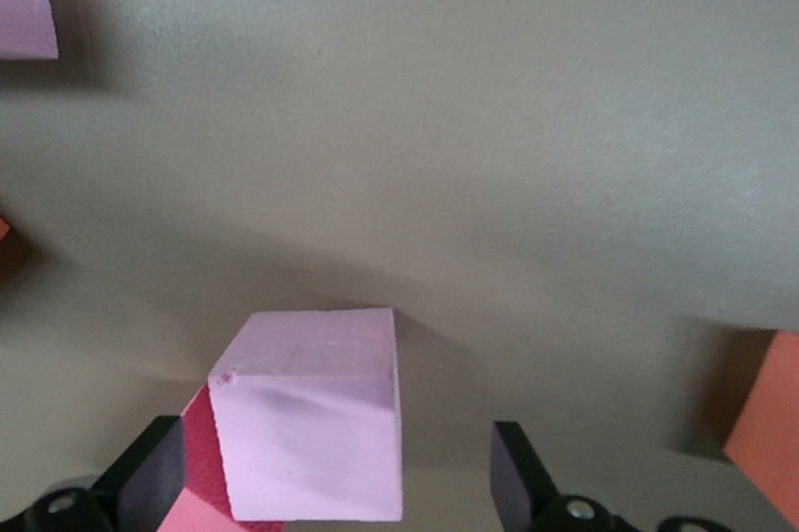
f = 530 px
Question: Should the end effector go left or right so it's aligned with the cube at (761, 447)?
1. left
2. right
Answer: 2

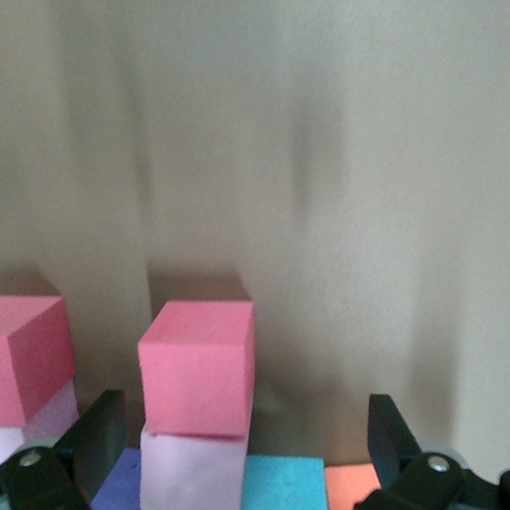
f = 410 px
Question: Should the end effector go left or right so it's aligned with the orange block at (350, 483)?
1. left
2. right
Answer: 2

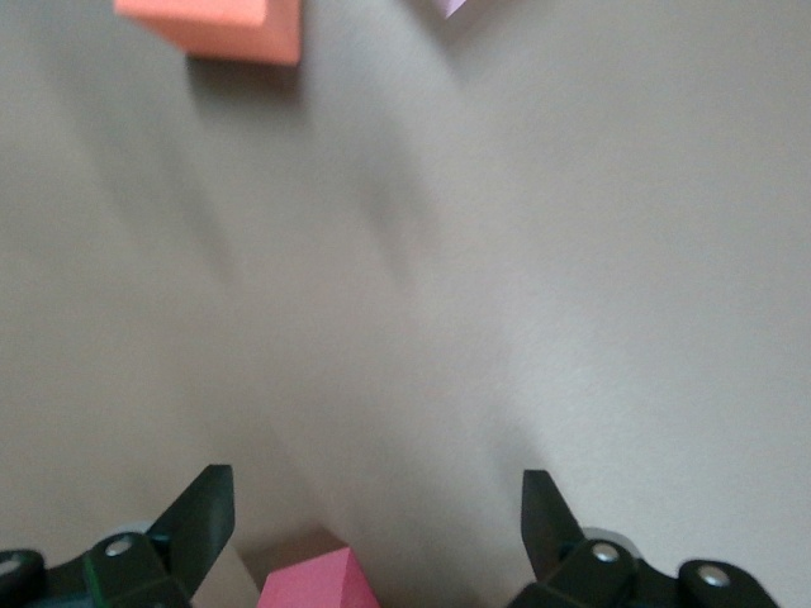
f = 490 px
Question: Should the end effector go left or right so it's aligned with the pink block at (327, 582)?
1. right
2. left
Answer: 2

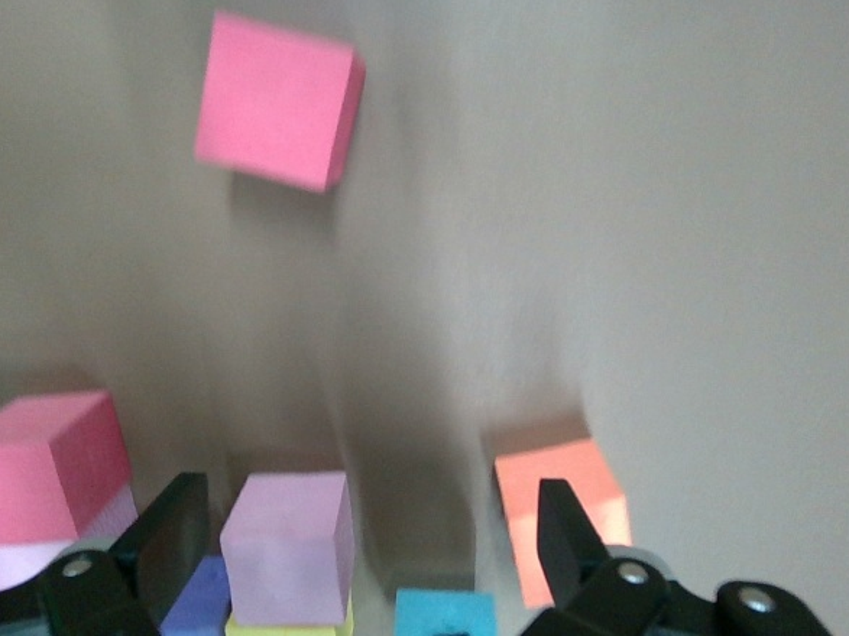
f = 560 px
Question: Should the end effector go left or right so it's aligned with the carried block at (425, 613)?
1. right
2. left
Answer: 1

